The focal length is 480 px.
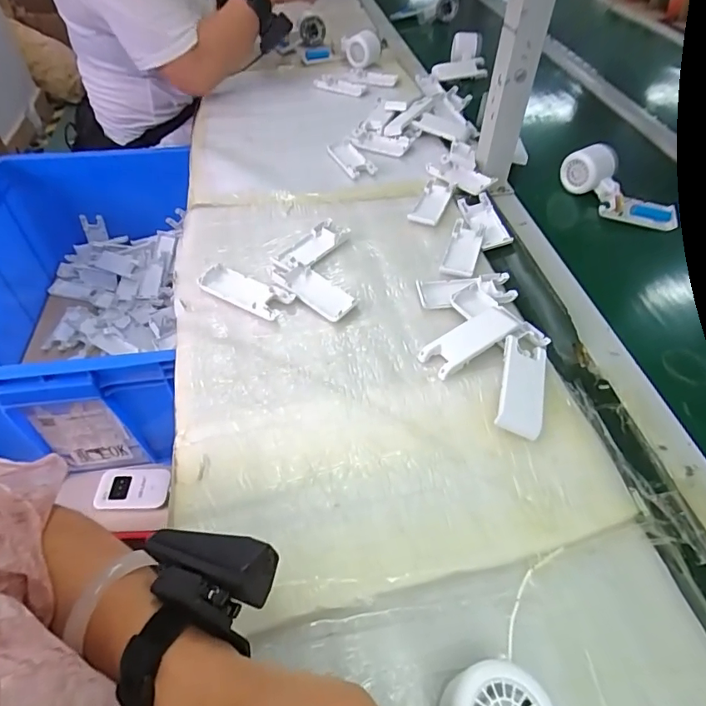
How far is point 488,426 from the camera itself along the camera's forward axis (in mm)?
414

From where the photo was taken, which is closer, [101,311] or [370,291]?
[370,291]

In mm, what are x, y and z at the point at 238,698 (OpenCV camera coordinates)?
(-49, 148, 204)

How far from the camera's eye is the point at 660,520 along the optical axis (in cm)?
37.2

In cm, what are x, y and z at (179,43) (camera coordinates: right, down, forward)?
(-27.9, -49.6, 76.2)

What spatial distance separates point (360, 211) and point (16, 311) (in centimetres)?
64.0

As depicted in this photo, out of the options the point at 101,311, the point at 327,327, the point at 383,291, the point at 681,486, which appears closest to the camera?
the point at 681,486

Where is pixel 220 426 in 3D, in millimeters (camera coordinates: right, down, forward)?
(-115, 64, 411)

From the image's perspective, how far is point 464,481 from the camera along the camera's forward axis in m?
0.389

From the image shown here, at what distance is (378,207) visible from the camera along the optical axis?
2.142 ft

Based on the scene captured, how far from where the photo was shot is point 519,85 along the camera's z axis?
612mm

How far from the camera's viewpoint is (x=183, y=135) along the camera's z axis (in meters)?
0.954

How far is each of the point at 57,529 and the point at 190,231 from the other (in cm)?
39.2

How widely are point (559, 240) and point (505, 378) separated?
1.425ft

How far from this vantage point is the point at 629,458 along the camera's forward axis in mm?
412

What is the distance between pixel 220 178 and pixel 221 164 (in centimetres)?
2.2

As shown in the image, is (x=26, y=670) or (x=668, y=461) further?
(x=668, y=461)

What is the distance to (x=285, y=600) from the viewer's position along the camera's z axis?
32.1cm

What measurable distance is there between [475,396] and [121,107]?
0.905 metres

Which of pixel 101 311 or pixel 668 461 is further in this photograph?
pixel 101 311

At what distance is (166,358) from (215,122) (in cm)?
47.8

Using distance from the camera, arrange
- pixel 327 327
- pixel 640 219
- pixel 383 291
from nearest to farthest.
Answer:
1. pixel 327 327
2. pixel 383 291
3. pixel 640 219

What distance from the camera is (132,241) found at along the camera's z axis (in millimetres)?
944
